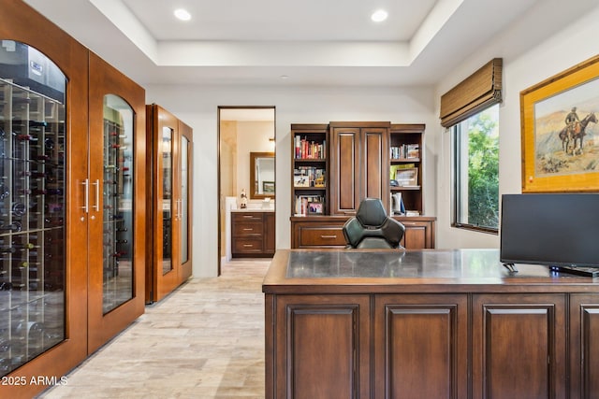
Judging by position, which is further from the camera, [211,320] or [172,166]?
[172,166]

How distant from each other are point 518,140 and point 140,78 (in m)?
4.54

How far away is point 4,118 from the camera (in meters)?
1.76

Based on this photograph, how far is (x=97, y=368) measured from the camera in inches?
88.4

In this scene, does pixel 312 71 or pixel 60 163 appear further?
pixel 312 71

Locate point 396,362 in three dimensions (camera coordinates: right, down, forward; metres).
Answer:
(0.43, 0.72, 1.47)

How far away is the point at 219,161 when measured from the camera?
4871 mm

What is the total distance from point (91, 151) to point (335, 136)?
9.37ft

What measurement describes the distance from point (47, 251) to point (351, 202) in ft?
10.7

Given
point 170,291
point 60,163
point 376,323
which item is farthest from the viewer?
point 170,291

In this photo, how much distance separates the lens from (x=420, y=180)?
466 cm

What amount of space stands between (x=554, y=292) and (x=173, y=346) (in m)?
2.50

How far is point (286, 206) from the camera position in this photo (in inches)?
190

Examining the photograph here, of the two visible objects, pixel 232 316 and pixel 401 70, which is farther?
pixel 401 70

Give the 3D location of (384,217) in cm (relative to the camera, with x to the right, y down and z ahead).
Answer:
(72, 15, 282)

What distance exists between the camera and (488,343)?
1.48 m

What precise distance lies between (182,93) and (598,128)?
4.61 m

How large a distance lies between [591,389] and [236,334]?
2273mm

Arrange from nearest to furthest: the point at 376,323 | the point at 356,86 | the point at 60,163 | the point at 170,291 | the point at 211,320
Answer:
the point at 376,323 → the point at 60,163 → the point at 211,320 → the point at 170,291 → the point at 356,86

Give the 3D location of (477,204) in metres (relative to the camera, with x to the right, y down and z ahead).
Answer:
(2.05, 0.05, 3.81)

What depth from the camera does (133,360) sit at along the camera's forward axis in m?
2.36

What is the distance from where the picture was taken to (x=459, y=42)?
3447 mm

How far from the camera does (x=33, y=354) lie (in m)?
1.88
